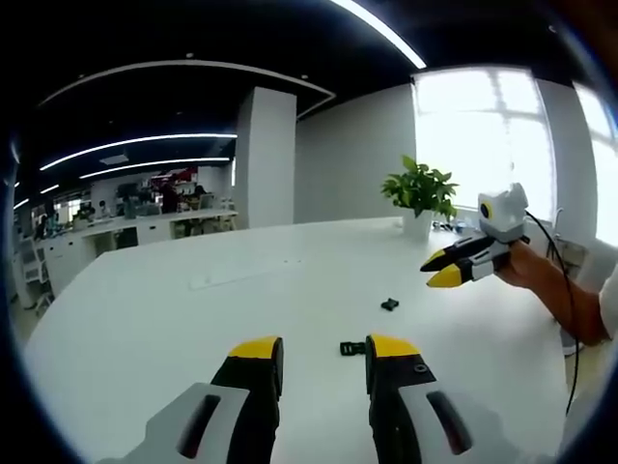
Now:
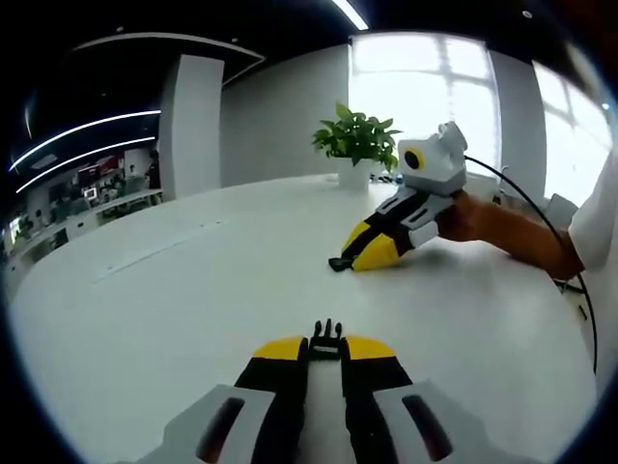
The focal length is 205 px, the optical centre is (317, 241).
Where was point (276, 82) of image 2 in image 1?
[347, 119]
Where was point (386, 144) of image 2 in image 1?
[447, 196]
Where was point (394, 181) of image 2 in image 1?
[454, 229]
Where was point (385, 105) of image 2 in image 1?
[447, 145]
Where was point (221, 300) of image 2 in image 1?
[306, 319]
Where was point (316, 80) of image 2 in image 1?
[385, 120]
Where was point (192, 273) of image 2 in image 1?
[284, 299]
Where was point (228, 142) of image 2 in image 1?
[302, 174]
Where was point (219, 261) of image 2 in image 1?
[303, 294]
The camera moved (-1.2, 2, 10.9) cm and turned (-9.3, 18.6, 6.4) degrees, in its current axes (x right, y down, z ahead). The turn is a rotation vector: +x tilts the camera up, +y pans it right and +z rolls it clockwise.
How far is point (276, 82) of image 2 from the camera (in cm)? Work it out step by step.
Same point in image 1: (347, 119)
Lens distortion: too large to triangulate
Depth by eye ≈ 236.6 cm
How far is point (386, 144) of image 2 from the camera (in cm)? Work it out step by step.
Same point in image 1: (447, 196)
Lens distortion: too large to triangulate
Depth by eye ≈ 74.5 cm
